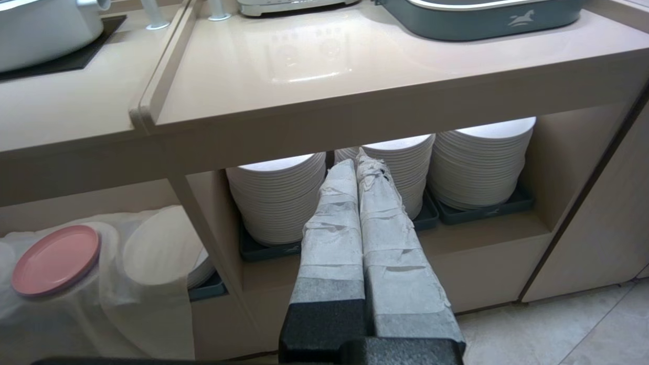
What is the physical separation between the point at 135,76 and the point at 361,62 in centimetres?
40.2

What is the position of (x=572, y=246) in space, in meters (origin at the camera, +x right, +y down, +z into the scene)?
(0.688, 0.177, 0.903)

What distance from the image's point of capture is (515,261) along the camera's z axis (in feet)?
3.02

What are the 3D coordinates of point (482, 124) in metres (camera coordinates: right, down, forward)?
(0.275, -0.102, 0.577)

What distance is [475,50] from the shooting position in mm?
566

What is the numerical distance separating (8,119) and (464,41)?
0.77 meters

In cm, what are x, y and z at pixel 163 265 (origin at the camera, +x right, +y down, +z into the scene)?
(-38.8, 20.1, 80.3)

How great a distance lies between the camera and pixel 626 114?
2.071 feet

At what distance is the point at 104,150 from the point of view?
0.49m

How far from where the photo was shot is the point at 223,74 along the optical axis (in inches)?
22.95

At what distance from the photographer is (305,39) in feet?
2.19

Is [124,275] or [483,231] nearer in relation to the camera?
[124,275]

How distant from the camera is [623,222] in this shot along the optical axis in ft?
2.89

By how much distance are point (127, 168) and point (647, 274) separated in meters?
1.66

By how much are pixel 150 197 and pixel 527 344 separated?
1245mm

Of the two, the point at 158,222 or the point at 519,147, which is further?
the point at 158,222

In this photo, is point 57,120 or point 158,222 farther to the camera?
point 158,222

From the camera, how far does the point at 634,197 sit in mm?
815

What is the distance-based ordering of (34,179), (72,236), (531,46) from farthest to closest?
1. (72,236)
2. (531,46)
3. (34,179)

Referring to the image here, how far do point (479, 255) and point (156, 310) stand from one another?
821mm

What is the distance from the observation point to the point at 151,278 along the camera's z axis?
78.0 cm

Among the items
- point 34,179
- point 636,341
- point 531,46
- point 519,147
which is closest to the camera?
point 34,179

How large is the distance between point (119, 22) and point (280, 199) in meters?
0.62
